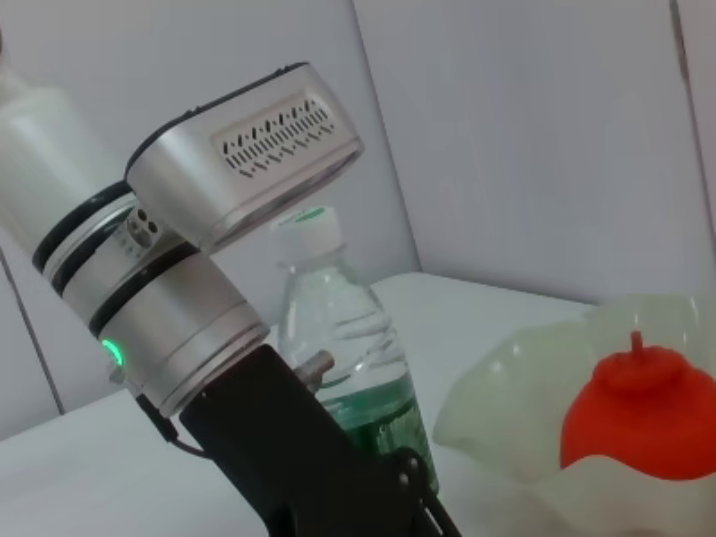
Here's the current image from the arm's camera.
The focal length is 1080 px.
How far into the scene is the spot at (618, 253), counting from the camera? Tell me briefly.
The depth of the spot at (618, 253) is 77.8cm.
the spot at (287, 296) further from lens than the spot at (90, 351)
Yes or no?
no
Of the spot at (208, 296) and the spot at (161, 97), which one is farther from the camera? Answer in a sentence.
Of the spot at (161, 97) and the spot at (208, 296), the more distant from the viewpoint is the spot at (161, 97).
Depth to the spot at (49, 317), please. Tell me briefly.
The spot at (49, 317) appears at a camera distance of 90.4cm.
